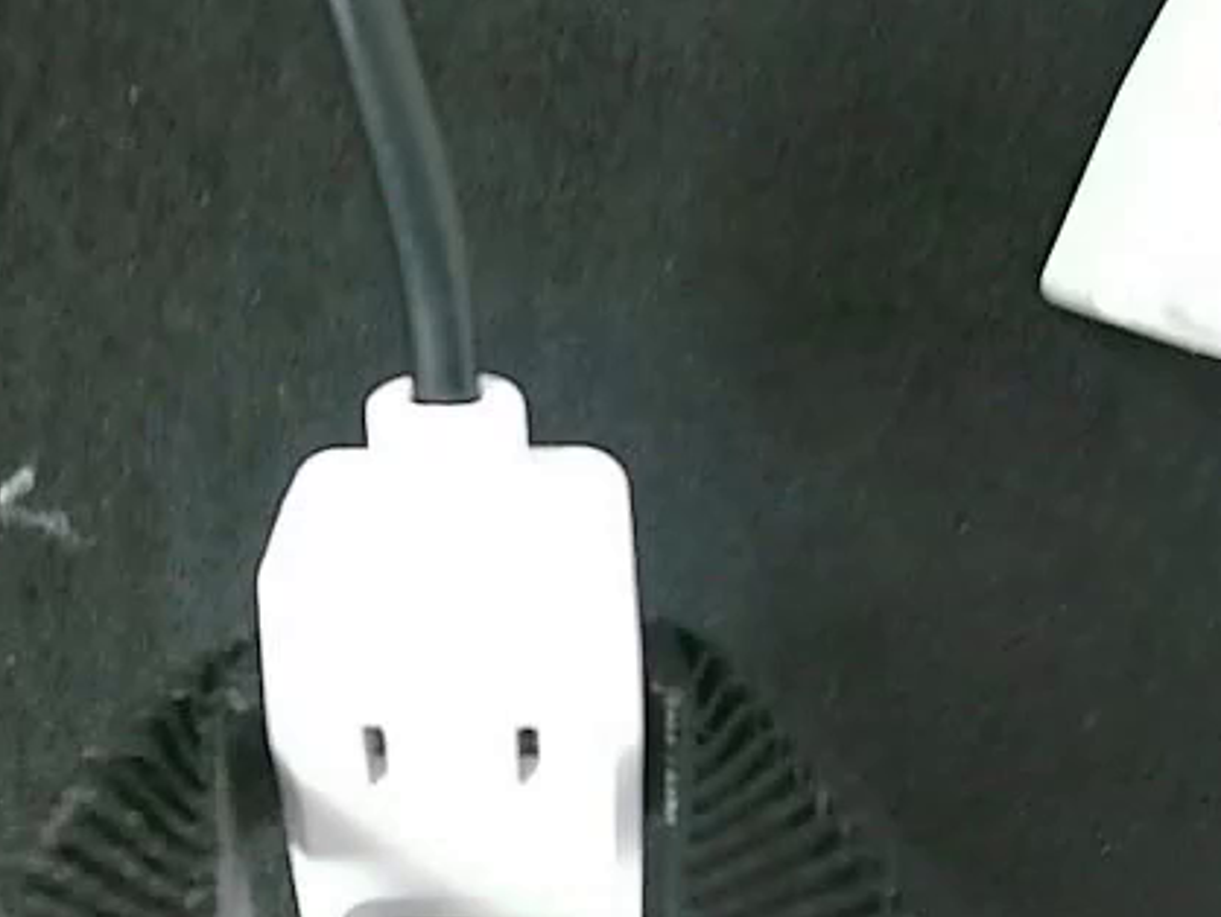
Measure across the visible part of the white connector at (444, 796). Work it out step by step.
Real span ≈ 3.1 cm
Endpoints: (285, 804), (641, 787)
Apparent span = √((641 - 285)² + (804 - 787)²) = 356 px
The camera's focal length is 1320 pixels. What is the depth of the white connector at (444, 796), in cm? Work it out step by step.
Distance from the camera = focal length × real span / apparent span = 1320 × 3.1 / 356 = 11.5 cm
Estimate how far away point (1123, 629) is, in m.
0.225
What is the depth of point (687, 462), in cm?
21.1
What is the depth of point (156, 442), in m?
0.203
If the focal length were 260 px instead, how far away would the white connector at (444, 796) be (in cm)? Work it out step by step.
Distance from the camera = focal length × real span / apparent span = 260 × 3.1 / 356 = 2.3 cm
